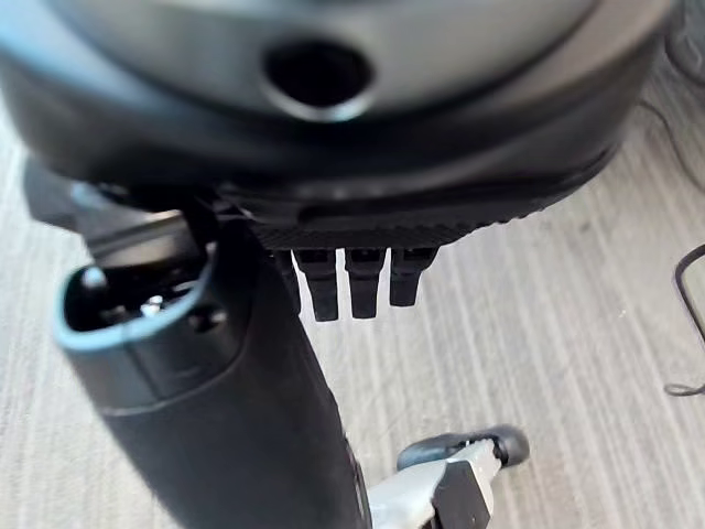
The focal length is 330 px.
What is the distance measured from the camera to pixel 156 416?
6.3 cm

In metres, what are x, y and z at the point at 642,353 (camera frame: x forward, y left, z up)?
(0.595, -0.523, -0.138)

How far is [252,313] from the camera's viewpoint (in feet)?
0.22

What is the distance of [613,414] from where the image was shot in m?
0.57

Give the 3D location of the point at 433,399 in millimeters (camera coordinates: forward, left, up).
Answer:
(569, -140, -211)

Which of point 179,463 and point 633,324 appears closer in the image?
point 179,463

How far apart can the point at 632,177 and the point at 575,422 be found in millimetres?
513

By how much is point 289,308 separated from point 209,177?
0.120 ft

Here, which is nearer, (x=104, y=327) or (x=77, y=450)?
(x=104, y=327)

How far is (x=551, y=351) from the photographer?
59.4 cm

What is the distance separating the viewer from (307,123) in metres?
0.04

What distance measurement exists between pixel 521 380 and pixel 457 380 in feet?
0.37

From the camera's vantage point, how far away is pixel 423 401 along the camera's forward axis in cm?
56.8

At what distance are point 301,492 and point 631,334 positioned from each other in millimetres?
737

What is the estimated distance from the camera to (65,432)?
0.54 m

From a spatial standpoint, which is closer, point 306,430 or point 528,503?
point 306,430

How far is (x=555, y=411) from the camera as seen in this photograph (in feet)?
1.86

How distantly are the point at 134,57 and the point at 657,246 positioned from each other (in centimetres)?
87.3

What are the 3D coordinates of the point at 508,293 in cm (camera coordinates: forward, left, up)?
(62.3, -29.4, -3.3)

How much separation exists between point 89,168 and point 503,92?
0.191 ft

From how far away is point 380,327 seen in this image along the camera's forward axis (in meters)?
0.60
